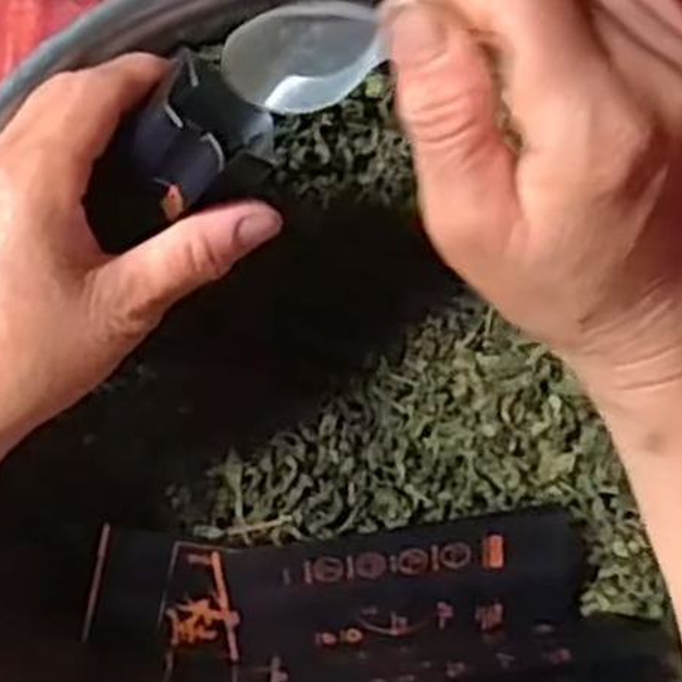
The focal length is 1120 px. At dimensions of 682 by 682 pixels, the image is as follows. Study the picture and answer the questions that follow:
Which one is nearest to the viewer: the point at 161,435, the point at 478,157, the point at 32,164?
the point at 478,157

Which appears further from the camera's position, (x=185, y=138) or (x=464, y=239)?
(x=185, y=138)

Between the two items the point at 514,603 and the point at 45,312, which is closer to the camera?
the point at 45,312

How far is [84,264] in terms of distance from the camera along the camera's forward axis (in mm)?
336

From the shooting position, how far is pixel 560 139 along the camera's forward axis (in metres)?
0.259

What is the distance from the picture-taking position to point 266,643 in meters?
0.444

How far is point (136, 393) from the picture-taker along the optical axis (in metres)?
0.419

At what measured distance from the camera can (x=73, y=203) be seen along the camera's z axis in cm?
33.2

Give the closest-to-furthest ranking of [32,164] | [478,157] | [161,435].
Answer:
[478,157] < [32,164] < [161,435]

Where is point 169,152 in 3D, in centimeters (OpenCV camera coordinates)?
(-5.3, -5.8, 34.1)

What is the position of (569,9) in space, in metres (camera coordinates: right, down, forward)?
(0.052, -0.076, 0.255)

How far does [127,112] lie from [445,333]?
6.26 inches

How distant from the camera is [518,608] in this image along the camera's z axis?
0.438 meters

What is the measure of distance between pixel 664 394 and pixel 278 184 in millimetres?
207

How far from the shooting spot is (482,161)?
0.895 feet

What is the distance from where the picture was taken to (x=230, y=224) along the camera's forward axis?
0.349 metres

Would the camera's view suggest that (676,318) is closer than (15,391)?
Yes

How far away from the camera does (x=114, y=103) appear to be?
340mm

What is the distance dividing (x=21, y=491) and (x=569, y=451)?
0.677 feet

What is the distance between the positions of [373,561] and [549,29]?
23.1 centimetres

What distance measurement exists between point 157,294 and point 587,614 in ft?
0.727

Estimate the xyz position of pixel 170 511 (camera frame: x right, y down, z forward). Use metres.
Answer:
(-0.064, 0.063, 0.422)

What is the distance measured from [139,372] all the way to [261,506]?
6.8cm
